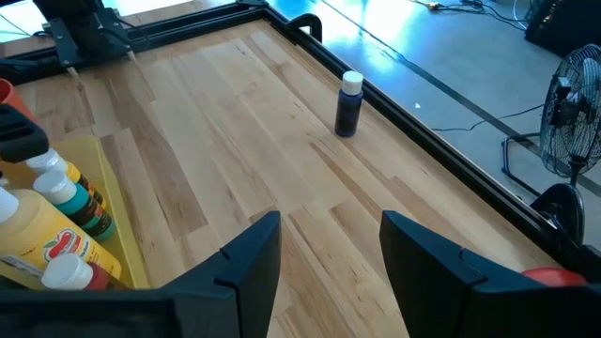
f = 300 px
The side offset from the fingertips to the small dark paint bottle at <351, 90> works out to 1.9 inches right.
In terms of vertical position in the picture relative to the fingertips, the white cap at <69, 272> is further down.
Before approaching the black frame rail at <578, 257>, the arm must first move 10.8 inches right and 5.6 inches down.
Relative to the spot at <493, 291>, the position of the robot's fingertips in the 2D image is higher.
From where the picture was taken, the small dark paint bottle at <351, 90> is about 16.0 inches away.
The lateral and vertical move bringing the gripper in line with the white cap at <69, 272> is 7.7 inches left and 4.0 inches down.
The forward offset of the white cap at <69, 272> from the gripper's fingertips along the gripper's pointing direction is 3.7 inches.
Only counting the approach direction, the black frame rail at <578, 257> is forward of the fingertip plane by 6.6 inches.
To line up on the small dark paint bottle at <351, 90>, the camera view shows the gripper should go up.
